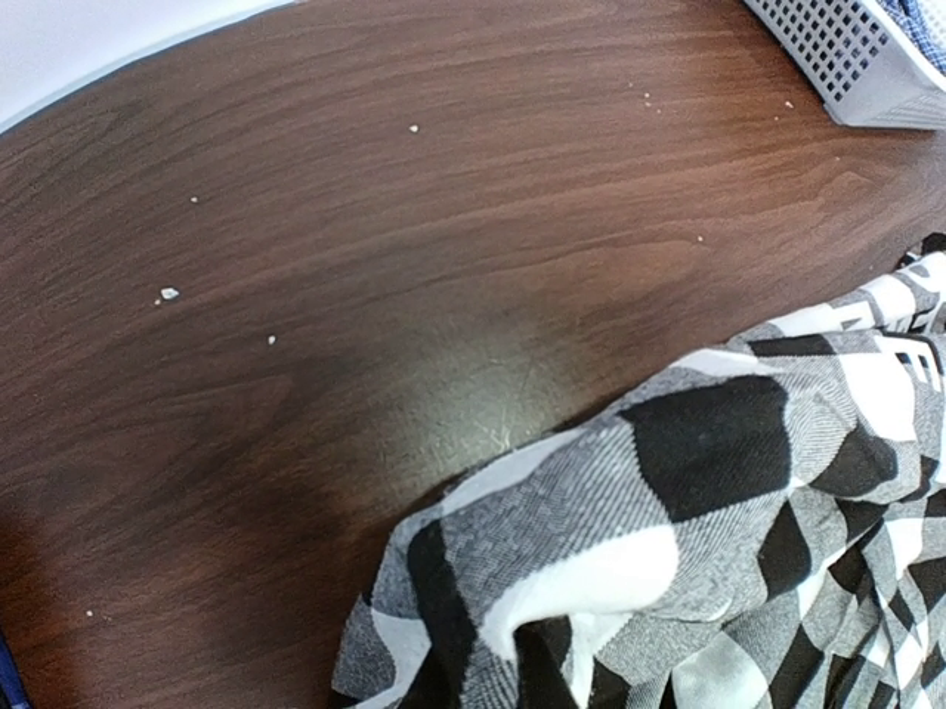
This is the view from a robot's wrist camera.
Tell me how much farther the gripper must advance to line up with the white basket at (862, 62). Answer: 241 millimetres
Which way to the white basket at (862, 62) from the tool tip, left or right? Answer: right
